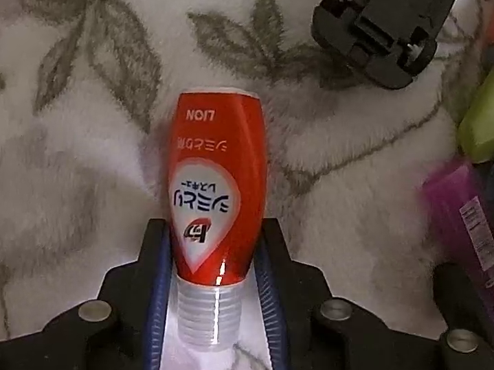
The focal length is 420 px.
Would shifting the black toy car a little to the right in the picture bring it closer to the orange bottle seen at (218,130) there?
No
Suppose someone mistakenly exchanged the positions of the orange bottle seen at (218,130) and the black toy car. Would the black toy car end up on the right or left of the orange bottle seen at (218,130) from this camera's view?
Left
